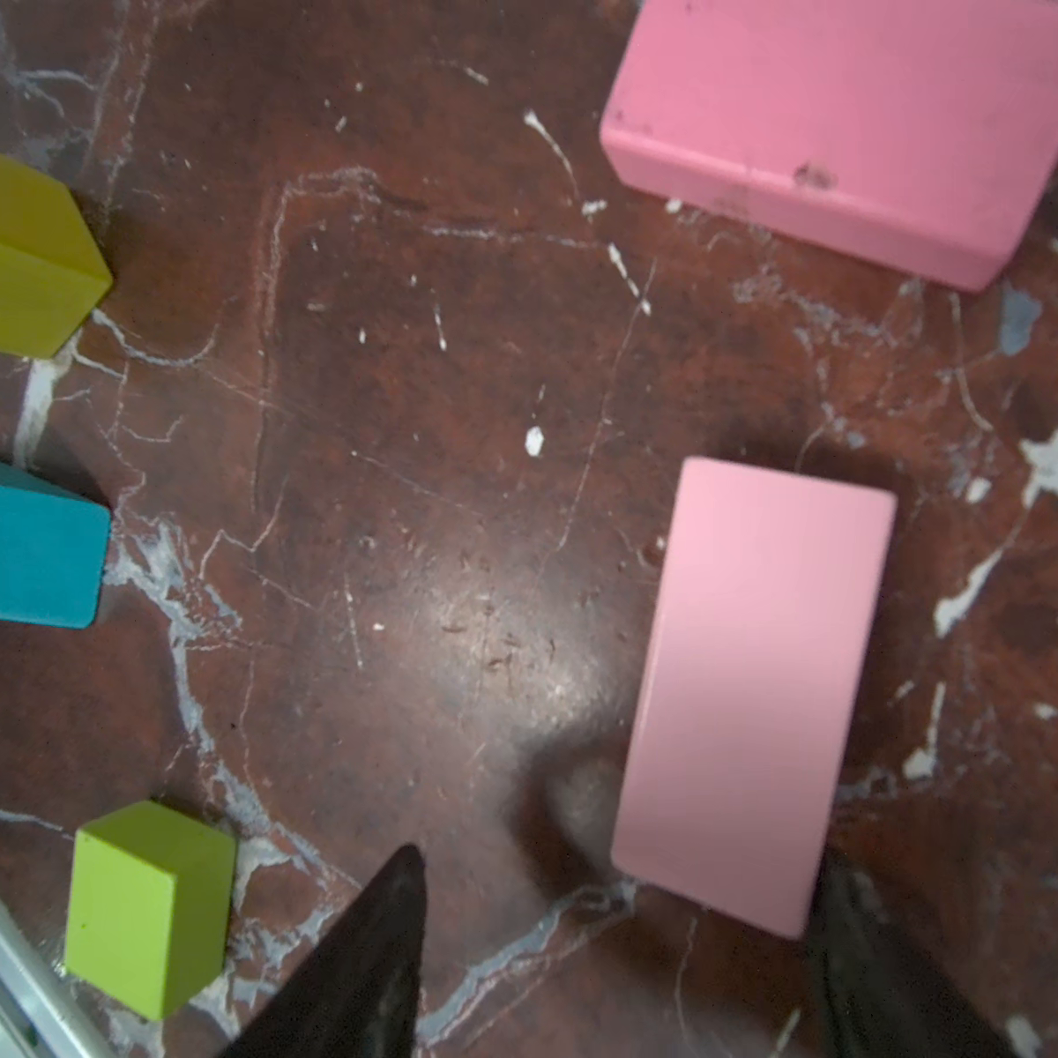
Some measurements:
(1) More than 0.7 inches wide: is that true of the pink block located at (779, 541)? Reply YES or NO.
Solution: YES
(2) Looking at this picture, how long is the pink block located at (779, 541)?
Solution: 2.4 inches
